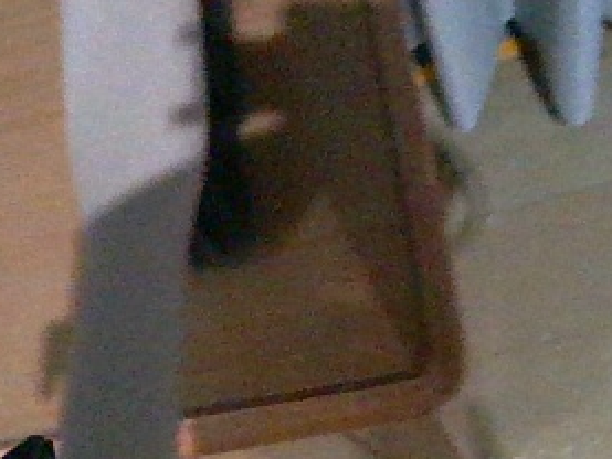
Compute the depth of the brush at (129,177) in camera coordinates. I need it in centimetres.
20.6
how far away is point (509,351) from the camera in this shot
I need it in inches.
28.7
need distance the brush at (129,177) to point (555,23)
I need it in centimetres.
53.8
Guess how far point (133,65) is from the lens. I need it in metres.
0.220
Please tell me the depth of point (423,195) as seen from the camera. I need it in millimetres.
253
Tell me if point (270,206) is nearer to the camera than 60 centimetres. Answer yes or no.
yes
